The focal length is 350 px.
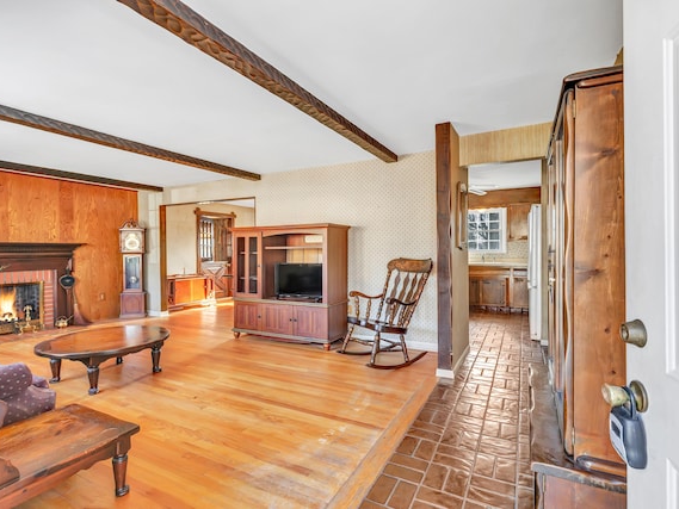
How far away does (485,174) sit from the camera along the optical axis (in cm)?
568

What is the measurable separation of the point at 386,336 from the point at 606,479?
3617 millimetres

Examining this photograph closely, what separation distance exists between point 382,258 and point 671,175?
4.20m

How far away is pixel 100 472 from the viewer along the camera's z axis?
2.09 metres

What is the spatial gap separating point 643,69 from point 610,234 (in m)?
0.69

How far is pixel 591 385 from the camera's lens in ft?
4.30

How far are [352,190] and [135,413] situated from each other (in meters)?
3.60

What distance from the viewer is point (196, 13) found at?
1.89 meters

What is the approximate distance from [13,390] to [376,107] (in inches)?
125

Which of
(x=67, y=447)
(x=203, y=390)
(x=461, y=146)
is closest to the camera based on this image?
(x=67, y=447)

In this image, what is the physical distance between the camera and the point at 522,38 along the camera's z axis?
2123mm

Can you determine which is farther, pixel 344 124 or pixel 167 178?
pixel 167 178

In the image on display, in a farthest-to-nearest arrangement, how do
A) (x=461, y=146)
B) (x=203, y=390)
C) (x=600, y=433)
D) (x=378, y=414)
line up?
(x=461, y=146) → (x=203, y=390) → (x=378, y=414) → (x=600, y=433)

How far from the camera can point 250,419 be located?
271cm

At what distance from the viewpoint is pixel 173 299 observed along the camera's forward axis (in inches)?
309

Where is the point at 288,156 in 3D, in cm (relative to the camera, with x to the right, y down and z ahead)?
(-69, -133, 480)

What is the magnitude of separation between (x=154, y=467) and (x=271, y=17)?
2.68 metres

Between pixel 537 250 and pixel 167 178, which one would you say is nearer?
pixel 537 250

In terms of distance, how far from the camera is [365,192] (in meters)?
4.95

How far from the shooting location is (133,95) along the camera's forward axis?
9.57 feet

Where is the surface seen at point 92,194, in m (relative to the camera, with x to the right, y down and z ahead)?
(-4.48, -1.09, 6.51)

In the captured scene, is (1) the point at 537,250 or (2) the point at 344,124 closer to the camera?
(2) the point at 344,124

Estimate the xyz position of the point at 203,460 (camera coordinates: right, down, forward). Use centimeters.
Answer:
(-83, 127, 219)
